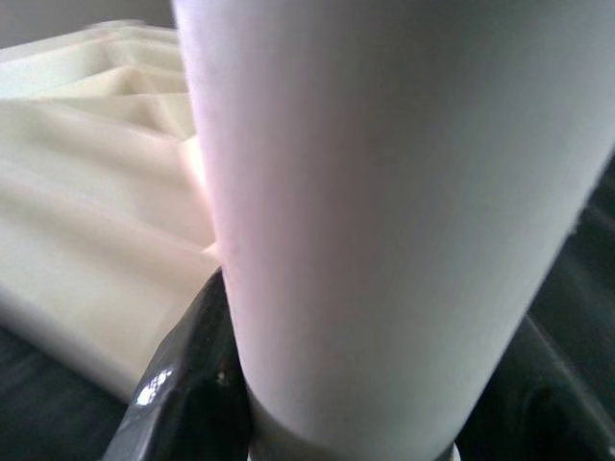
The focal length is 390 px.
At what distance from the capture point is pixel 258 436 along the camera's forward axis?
0.210 feet

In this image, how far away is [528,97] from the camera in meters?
0.040

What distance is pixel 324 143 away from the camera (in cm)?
4.4

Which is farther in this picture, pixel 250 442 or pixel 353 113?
pixel 250 442

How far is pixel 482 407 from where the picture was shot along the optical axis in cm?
5.8

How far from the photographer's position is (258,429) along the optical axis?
0.063m

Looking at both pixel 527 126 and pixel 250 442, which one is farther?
pixel 250 442

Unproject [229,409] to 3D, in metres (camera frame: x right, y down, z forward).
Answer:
(-0.011, 0.028, 0.058)

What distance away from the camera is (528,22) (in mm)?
36

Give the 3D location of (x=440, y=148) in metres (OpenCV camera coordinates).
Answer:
(0.015, -0.008, 0.042)

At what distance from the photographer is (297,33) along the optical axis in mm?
40

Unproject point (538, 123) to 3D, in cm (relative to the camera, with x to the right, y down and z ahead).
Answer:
(2.6, -1.1, 4.2)

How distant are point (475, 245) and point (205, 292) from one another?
0.148ft

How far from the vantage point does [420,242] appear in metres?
0.048

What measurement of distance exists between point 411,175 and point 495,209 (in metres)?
0.012

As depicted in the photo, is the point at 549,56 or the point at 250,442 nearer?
the point at 549,56

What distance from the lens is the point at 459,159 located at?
43 mm

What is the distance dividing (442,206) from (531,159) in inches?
0.45

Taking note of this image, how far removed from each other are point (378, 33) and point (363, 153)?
12 millimetres

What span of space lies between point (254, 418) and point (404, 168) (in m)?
0.047
